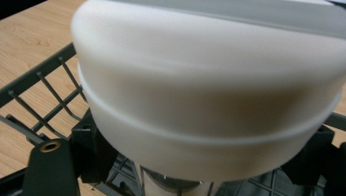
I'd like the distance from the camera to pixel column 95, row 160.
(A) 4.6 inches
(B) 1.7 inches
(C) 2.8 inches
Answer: C
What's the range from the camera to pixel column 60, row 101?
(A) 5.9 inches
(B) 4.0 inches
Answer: A
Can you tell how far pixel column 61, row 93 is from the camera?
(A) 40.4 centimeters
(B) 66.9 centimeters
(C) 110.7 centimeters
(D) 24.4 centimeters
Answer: D
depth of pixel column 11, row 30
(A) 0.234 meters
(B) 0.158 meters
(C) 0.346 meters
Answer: C
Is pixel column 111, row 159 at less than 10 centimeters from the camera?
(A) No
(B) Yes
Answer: B
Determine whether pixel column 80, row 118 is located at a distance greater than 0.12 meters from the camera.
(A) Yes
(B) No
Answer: A
